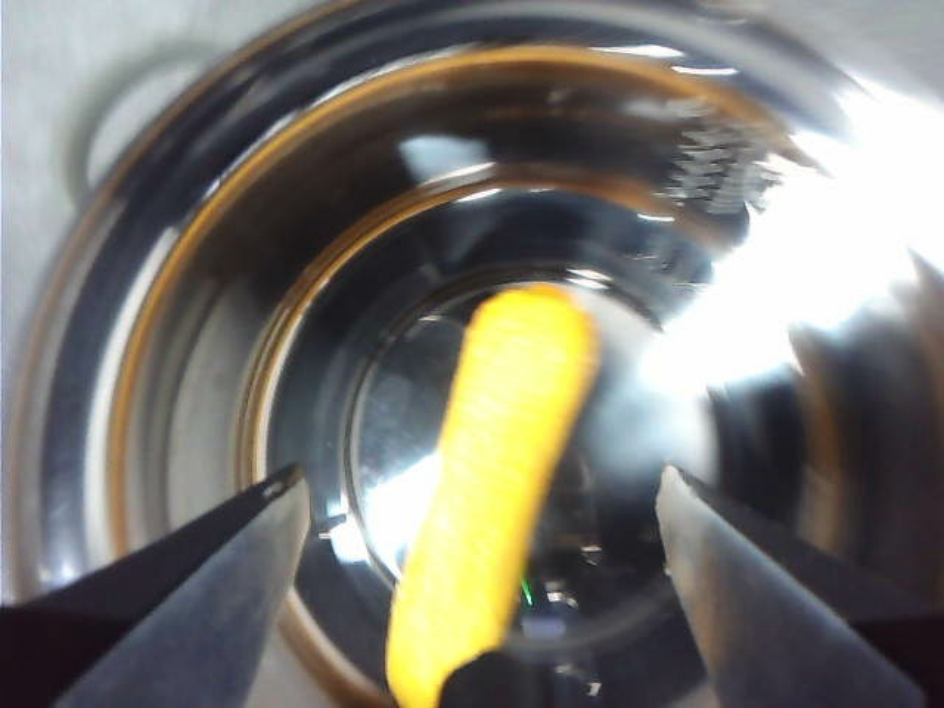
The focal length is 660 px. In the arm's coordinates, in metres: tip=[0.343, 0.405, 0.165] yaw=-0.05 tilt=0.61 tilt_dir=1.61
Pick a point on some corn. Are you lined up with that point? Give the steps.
Corn: pixel (494, 488)
Where the gripper would land, going straight down: (492, 489)
Offset right in the image ≈ 0.001 m
Offset up in the image ≈ 0.000 m
Image right, in the arm's axes = (cos(yaw), sin(yaw)) = (cos(-0.05), sin(-0.05)) = (0.999, -0.050)
Image up, in the arm's axes = (-sin(yaw), cos(yaw)) = (0.050, 0.999)
Move = offset right × image right + offset up × image up = 0.001 × (0.999, -0.050) + 0.000 × (0.050, 0.999) = (0.001, 0.000) m
New position = tip + move = (0.343, 0.405) + (0.001, 0.000) = (0.344, 0.405) m
Length of the move = √(0.001² + 0.000²) = 0.001 m
Lined up (within 0.02 m)? 0.001 < 0.02, so yes
